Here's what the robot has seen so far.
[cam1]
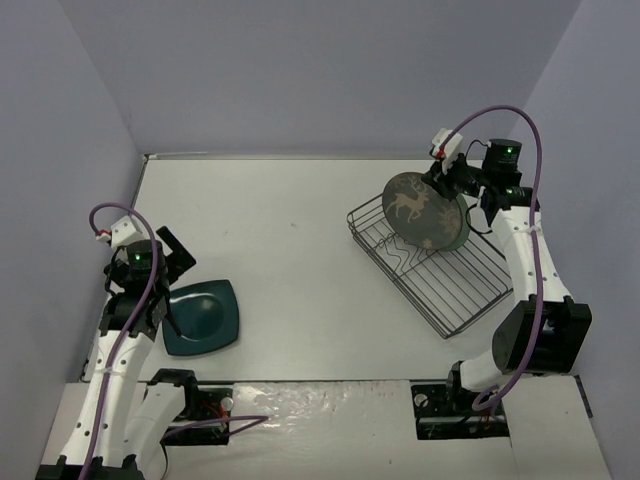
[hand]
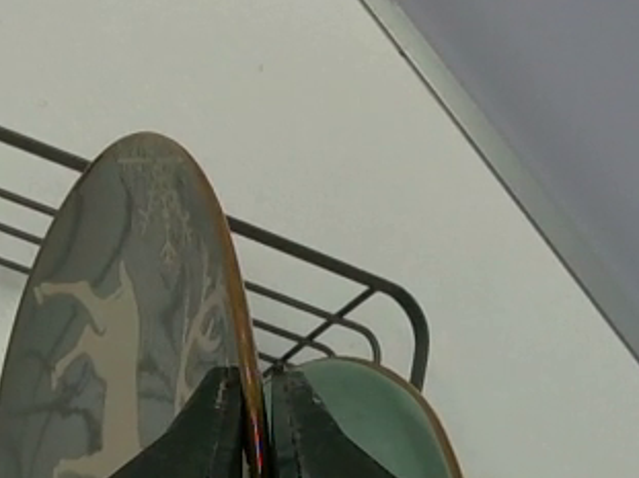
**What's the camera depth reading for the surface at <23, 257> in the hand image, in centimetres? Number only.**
39.6

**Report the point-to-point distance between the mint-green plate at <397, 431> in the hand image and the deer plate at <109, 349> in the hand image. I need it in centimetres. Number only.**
11.8

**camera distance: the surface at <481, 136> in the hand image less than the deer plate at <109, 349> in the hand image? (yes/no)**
no

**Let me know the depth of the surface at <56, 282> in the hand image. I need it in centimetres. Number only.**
24.7

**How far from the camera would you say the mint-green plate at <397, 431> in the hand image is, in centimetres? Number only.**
28.8

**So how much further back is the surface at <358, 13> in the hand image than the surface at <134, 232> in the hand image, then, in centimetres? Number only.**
32.1

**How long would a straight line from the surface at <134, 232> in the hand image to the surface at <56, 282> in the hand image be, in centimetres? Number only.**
5.3

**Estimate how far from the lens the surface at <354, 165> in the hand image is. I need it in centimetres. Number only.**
49.2

